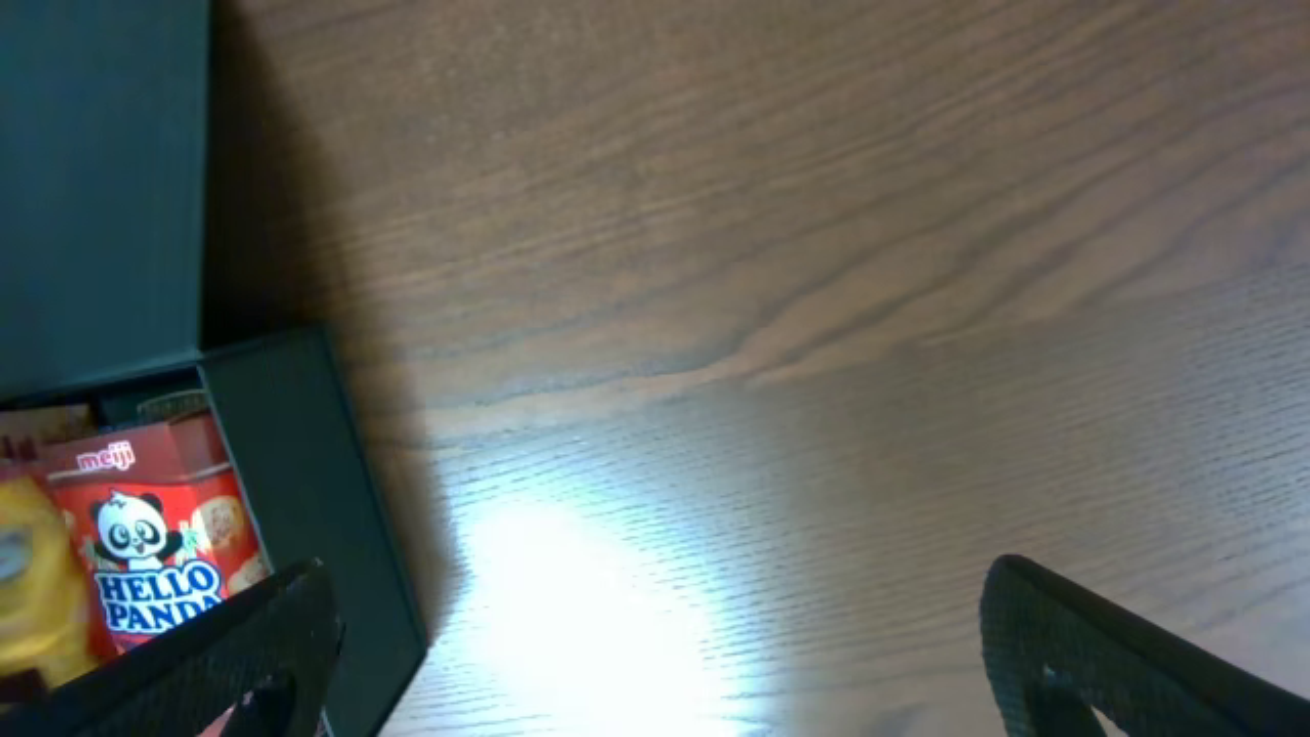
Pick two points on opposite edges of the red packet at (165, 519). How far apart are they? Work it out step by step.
Physical size ≈ 6.6 cm
Edges: (79, 552), (238, 492)
Apparent size = √((238 − 79)² + (552 − 492)²) = 170 px
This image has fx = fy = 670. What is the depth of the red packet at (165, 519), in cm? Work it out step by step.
Depth = focal length × physical size / apparent size = 670 × 6.6 / 170 = 26.0 cm
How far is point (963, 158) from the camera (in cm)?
27.2
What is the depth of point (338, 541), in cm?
29.1
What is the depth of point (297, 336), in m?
0.290
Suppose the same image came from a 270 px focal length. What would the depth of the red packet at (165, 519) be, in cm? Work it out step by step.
Depth = focal length × physical size / apparent size = 270 × 6.6 / 170 = 10.5 cm
